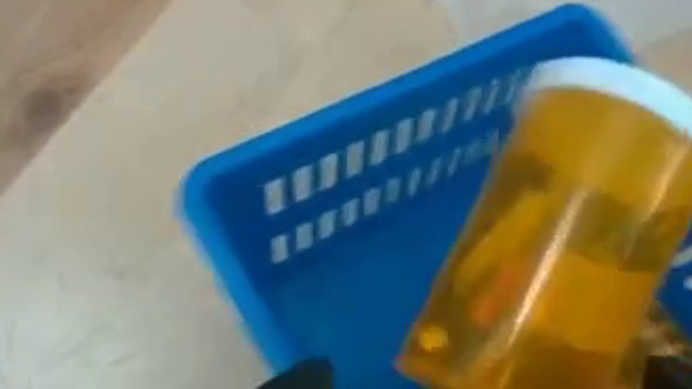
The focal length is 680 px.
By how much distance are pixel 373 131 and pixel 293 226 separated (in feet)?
0.104

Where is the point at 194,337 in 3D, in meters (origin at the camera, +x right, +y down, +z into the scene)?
(-0.041, 0.039, 0.189)

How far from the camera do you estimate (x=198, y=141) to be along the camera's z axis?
0.214 metres

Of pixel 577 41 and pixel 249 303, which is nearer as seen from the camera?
pixel 249 303

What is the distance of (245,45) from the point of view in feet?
0.760

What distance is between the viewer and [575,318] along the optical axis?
0.129 m

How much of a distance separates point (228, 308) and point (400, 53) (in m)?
0.107

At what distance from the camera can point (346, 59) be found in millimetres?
236

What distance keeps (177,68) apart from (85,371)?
0.096 metres

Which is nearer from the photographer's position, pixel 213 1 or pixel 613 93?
pixel 613 93

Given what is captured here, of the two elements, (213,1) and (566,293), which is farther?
(213,1)

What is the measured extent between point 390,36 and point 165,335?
0.126 meters

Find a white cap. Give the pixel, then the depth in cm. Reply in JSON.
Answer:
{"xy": [638, 91], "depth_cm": 13.3}

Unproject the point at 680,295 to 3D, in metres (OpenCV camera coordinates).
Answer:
(0.092, 0.027, 0.176)

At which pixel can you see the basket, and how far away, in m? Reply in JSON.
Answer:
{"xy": [274, 230], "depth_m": 0.172}

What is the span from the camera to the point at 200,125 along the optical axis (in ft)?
0.711

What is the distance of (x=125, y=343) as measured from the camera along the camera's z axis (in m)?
0.185

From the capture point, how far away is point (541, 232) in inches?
5.18

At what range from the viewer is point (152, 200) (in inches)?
8.03
